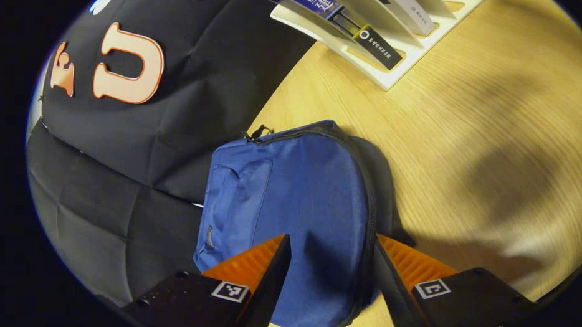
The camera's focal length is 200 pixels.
Estimate depth: pixel (219, 142). [centimeters]
Answer: 79.4cm
How much distance separates the camera from pixel (382, 65) in centimeters?
Answer: 20.9cm
How far do you reckon pixel (344, 294) is from pixel (382, 65) in centimeters?
Answer: 28.7cm
What distance is there between pixel (219, 142) and pixel (323, 66) in centimeters?
Answer: 55.7cm
How far away from the viewer does pixel (318, 55) sit in centimeters?
Answer: 46.0cm
Tell me which of pixel (323, 66) and pixel (270, 60) is more distant from the lens.
Answer: pixel (270, 60)
Let me know the depth of pixel (485, 229). [centimeters]
Answer: 8.5cm
